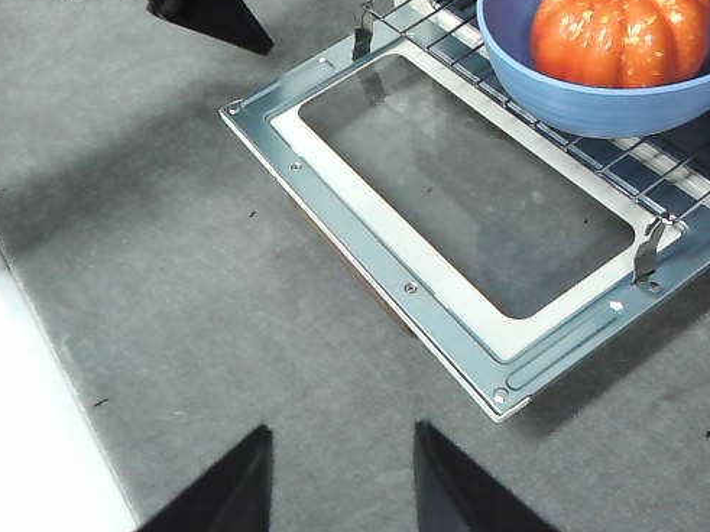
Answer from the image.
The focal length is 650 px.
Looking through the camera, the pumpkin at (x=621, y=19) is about 29.9 centimetres away.
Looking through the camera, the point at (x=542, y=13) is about 32.7 centimetres away.
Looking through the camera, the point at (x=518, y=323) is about 33.1 centimetres away.
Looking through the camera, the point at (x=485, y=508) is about 8.8 centimetres away.
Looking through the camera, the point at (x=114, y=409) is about 38.1 centimetres away.
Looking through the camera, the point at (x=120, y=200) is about 48.1 centimetres away.
